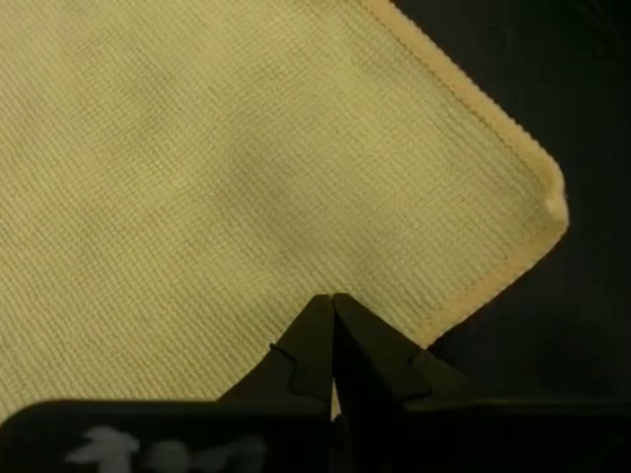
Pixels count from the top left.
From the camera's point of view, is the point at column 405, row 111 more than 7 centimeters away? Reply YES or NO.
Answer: YES.
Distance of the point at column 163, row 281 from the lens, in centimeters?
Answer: Maybe 12.1 centimeters.
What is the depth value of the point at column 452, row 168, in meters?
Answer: I'd estimate 0.119 meters.
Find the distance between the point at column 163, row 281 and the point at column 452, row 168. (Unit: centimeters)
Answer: It comes to 8.7 centimeters.
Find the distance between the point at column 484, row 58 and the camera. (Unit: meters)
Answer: Somewhere near 0.118 meters.
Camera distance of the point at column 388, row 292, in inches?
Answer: The camera is 4.6 inches from the point at column 388, row 292.
